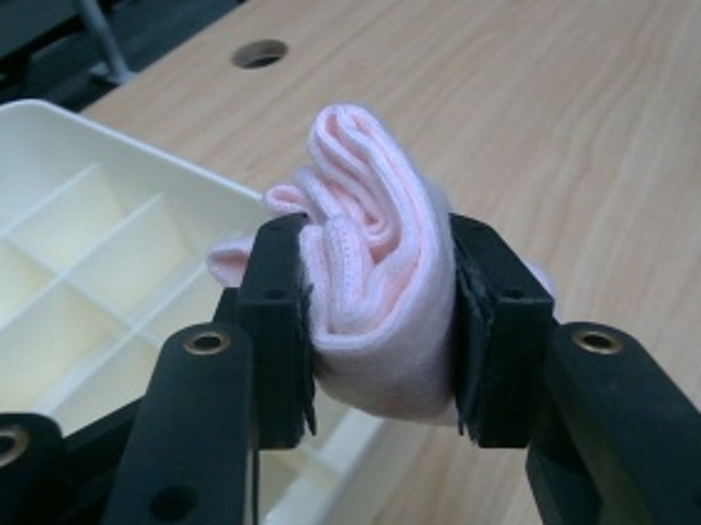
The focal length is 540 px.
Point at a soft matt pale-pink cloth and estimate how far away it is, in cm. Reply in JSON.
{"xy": [375, 236], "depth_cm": 9.8}
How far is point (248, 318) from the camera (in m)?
0.08
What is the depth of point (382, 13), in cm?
48.8
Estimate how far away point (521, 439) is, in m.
0.09
